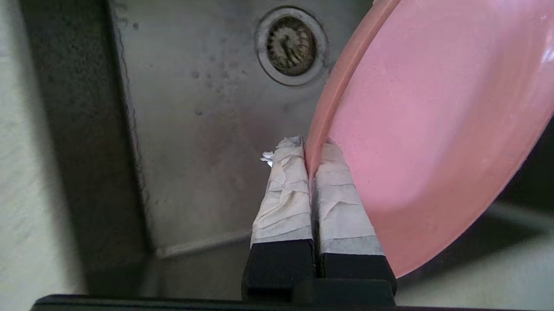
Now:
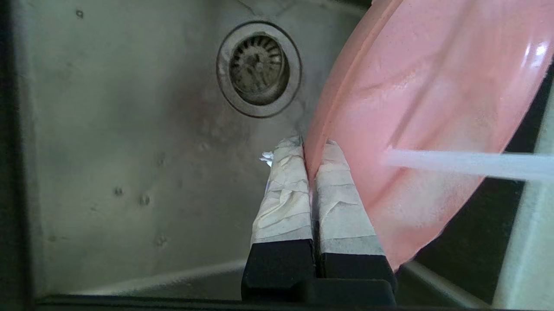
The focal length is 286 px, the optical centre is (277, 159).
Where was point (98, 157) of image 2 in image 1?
[179, 129]
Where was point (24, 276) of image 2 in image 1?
[142, 219]
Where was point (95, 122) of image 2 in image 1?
[174, 102]
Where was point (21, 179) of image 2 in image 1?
[132, 147]
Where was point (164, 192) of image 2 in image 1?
[230, 155]
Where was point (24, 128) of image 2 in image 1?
[130, 110]
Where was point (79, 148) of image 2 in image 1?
[166, 123]
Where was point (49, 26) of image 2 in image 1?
[138, 36]
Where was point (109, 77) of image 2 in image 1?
[179, 67]
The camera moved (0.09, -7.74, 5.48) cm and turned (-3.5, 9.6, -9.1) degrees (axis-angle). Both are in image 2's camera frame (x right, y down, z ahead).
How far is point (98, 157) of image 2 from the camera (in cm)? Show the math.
In image 1: (179, 129)
Lens distortion: small
With the camera's turn undone = (179, 129) rotated by (3.5, -9.6, 9.1) degrees = (129, 88)
Parallax in y = 88 - 157 = -69 px
Pixels from centre = 88 - 159 = -71 px
Depth = (focal length · move down - pixels from centre · move ahead) / parallax = (286 · (-7.74) - (-71) · 5.48) / (-69) = (-2213.64 - (-389.08)) / (-69) = -1824.56 / (-69) = 26.4 cm
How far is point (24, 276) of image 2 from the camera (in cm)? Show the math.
In image 1: (142, 219)
Lens distortion: small
With the camera's turn undone = (142, 219) rotated by (3.5, -9.6, 9.1) degrees = (72, 178)
Parallax in y = 178 - 276 = -98 px
Pixels from centre = 178 - 159 = 19 px
Depth = (focal length · move down - pixels from centre · move ahead) / parallax = (286 · (-7.74) - 19 · 5.48) / (-98) = (-2213.64 - 104.12) / (-98) = -2317.76 / (-98) = 23.7 cm
